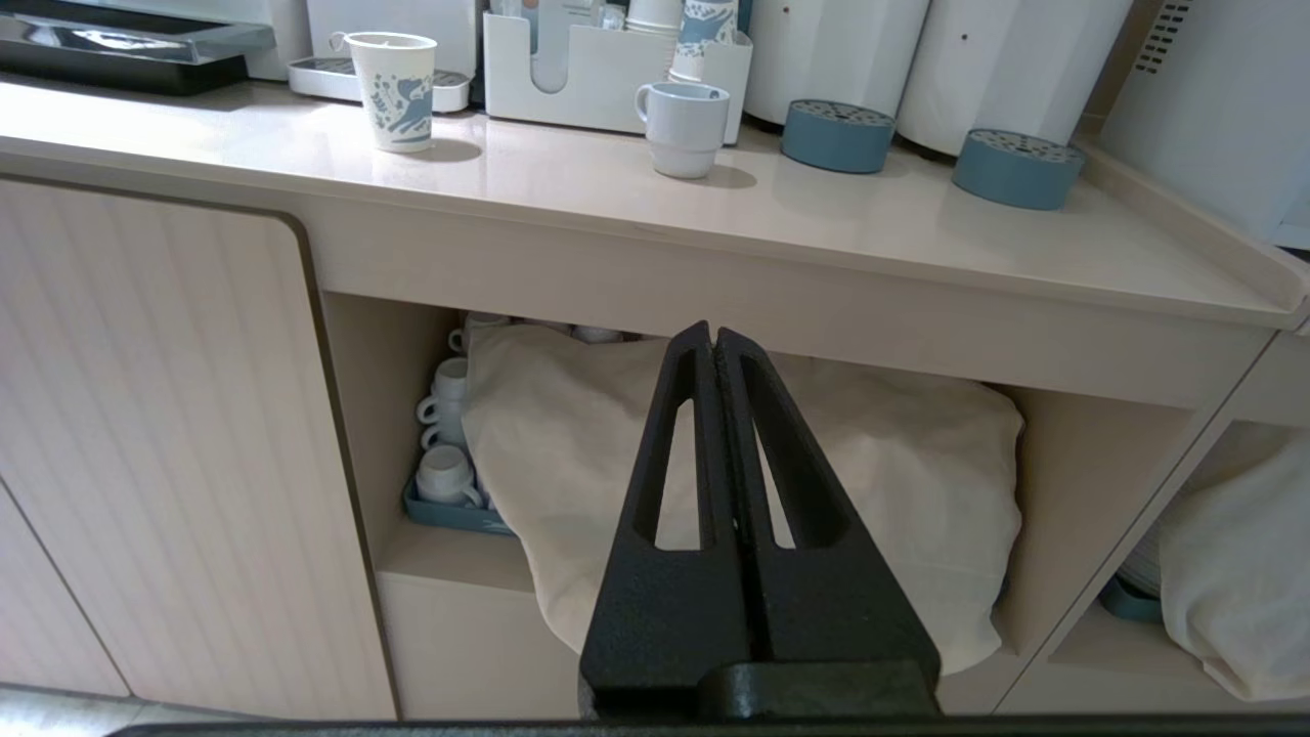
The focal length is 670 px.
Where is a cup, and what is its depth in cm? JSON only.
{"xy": [680, 105], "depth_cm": 59.4}
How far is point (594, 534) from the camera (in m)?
0.839
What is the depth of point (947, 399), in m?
0.862
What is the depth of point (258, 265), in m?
0.570
